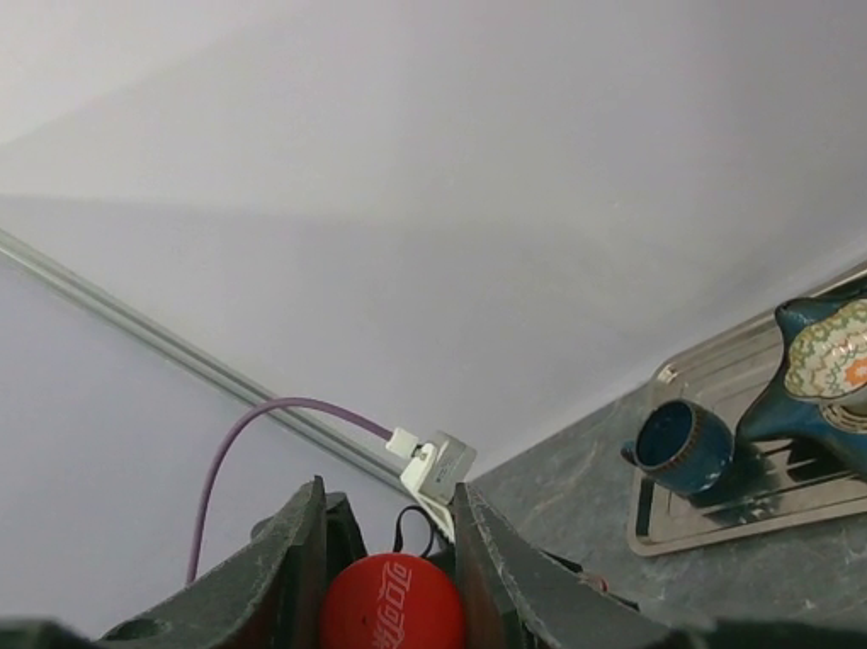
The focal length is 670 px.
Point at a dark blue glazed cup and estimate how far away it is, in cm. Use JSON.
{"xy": [682, 449], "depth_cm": 60.6}
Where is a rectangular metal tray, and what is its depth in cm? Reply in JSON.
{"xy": [723, 372], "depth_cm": 70.7}
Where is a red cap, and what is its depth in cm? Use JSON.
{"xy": [391, 610], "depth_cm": 12.2}
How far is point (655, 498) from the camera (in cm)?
69.5
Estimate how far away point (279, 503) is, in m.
1.034
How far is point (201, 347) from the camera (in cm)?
104.1
